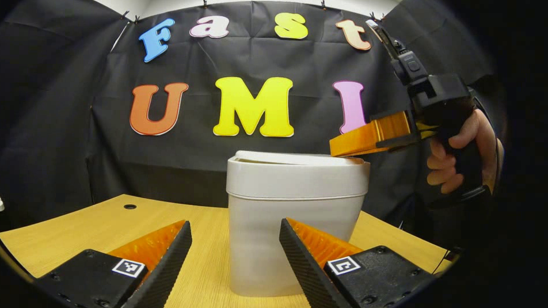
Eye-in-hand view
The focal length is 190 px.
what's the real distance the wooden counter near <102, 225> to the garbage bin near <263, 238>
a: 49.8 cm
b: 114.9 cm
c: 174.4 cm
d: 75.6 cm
a
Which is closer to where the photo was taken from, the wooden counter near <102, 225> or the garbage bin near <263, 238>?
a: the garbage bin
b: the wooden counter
a
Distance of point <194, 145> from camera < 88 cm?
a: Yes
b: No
a
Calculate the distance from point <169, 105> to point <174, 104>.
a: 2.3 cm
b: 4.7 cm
a
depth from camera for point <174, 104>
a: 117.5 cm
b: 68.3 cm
b
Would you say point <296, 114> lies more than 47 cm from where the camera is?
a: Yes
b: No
a
